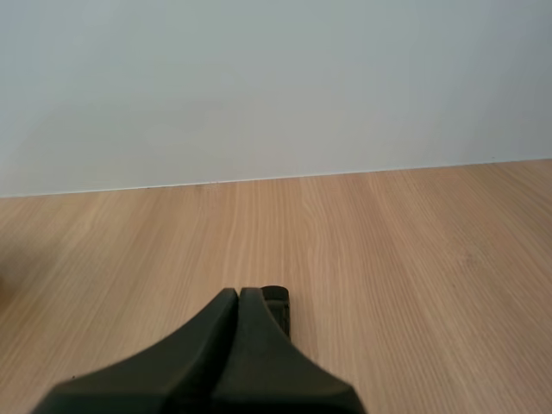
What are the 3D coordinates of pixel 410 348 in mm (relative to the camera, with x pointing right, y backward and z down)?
(92, -231, 96)

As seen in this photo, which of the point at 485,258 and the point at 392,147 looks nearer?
the point at 485,258

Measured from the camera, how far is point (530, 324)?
23.8 cm

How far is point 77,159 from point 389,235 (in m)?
0.383

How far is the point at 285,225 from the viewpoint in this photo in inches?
13.92

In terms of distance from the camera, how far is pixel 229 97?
37.2 centimetres

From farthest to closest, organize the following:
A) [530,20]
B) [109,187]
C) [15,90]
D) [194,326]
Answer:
[109,187] > [15,90] > [530,20] > [194,326]

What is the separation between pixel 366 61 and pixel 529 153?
9.81 inches

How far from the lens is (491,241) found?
1.021 ft

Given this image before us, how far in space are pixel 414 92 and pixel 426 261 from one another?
0.637 feet

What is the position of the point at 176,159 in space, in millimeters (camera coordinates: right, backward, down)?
(-127, -418, -63)

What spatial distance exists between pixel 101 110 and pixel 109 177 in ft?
0.295

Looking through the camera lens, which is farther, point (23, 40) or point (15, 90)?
point (15, 90)

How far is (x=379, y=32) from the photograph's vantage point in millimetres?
336

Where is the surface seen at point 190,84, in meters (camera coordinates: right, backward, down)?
(-0.096, -0.364, -0.137)

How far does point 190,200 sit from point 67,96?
0.580 ft

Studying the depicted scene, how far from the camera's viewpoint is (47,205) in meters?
0.425

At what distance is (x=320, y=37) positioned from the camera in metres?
0.338

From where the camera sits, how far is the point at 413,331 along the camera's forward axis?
0.242m

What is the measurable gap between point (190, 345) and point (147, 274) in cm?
26.3

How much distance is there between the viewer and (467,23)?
332mm

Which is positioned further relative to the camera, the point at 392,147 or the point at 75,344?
the point at 392,147

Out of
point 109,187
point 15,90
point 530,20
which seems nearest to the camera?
point 530,20
